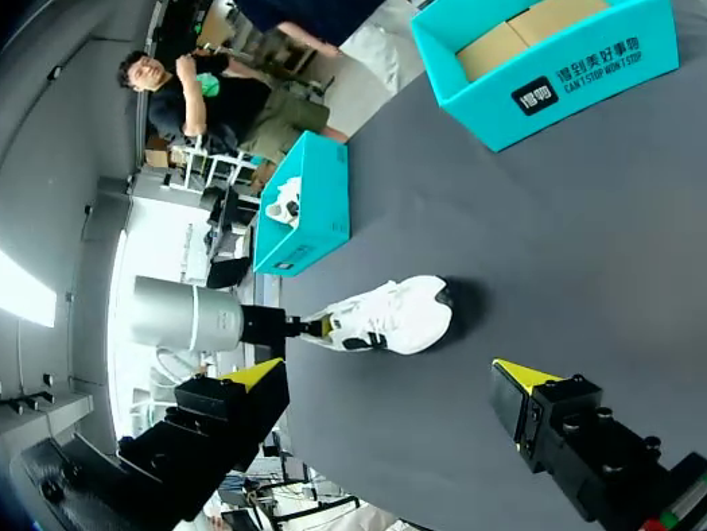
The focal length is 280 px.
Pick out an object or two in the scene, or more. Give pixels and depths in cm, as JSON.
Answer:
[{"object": "sneaker", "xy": [389, 314], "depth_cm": 39.8}]

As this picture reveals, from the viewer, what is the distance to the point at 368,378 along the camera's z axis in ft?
1.849

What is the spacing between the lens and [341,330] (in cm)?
46.5

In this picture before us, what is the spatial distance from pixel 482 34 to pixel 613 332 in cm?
59.1

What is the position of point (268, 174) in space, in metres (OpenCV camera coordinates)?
(-1.212, -1.253, 3.700)

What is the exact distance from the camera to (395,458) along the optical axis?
1.514 feet

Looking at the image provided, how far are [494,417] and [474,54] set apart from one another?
653 mm

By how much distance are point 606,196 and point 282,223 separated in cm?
95.0

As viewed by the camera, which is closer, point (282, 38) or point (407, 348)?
point (407, 348)

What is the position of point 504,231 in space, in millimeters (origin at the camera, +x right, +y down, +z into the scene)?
(212, -49, 358)

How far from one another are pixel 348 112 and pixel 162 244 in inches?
140.15

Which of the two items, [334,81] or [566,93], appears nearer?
[566,93]

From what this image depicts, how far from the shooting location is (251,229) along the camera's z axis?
5.493ft

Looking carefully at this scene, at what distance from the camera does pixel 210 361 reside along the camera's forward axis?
3971mm

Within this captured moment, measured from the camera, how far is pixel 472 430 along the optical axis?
34.6 cm

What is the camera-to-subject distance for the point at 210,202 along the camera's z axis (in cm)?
426.7

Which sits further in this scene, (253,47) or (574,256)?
(253,47)

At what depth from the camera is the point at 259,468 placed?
1.765 metres
